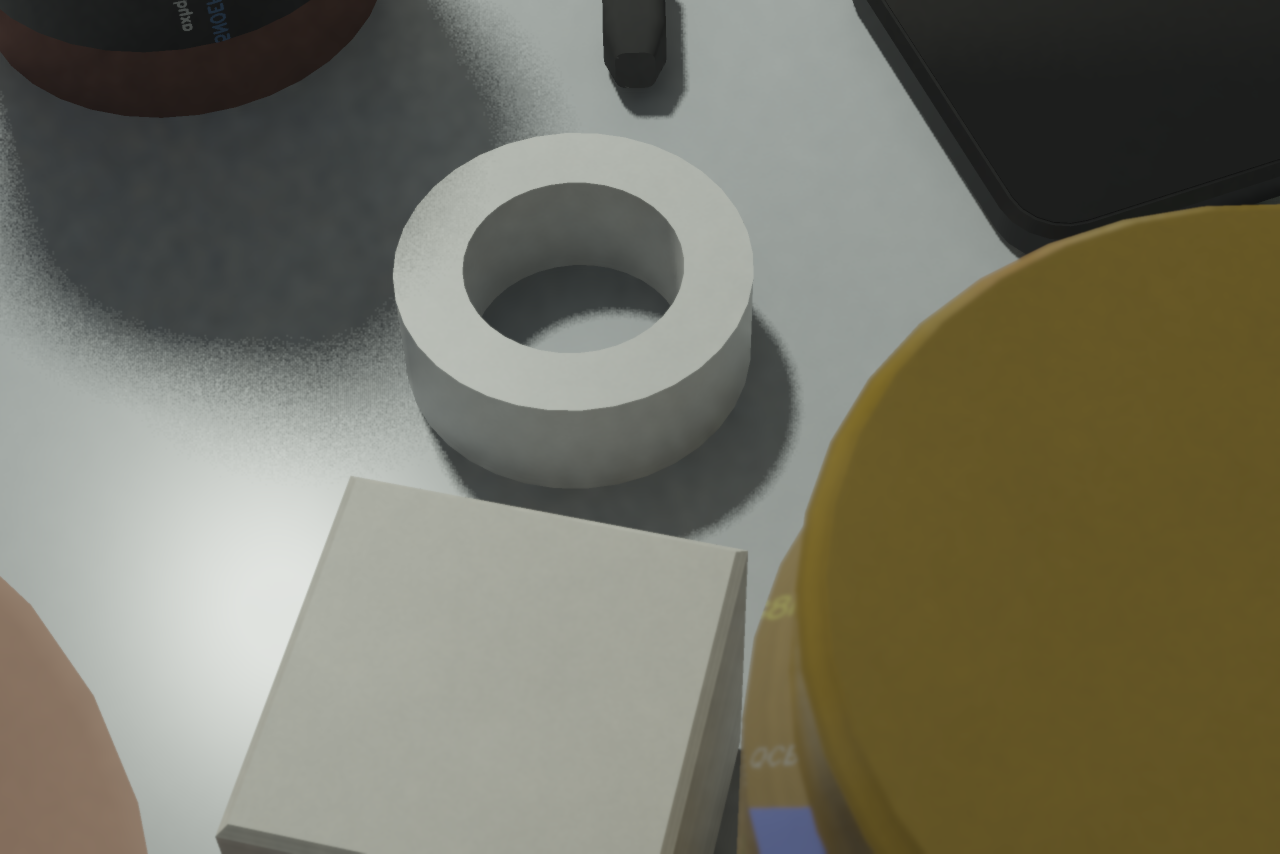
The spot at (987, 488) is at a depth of 6.3 inches.
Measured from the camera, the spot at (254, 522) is 13.1 inches away.
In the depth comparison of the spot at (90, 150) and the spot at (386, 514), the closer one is the spot at (386, 514).
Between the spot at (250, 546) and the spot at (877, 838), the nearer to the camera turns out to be the spot at (877, 838).
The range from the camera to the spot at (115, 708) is 12.4 inches.
